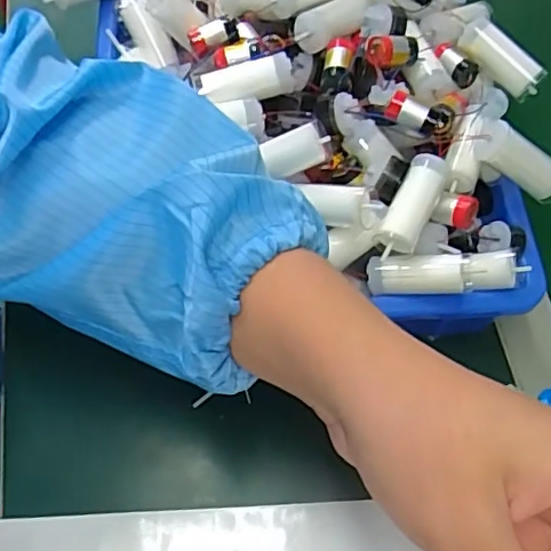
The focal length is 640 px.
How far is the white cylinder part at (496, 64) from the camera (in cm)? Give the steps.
Edge pixels: (464, 27), (537, 91)
Real size ≈ 5.5 cm
Size in the image = sqrt((537 - 464)^2 + (91 - 27)^2) = 97 px
Depth = focal length * real size / size in the image = 640 * 5.5 / 97 = 36.3 cm
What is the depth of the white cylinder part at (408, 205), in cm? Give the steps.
Edge pixels: (435, 155), (384, 256)
Real size ≈ 5.7 cm
Size in the image = sqrt((435 - 384)^2 + (256 - 155)^2) = 113 px
Depth = focal length * real size / size in the image = 640 * 5.7 / 113 = 32.3 cm
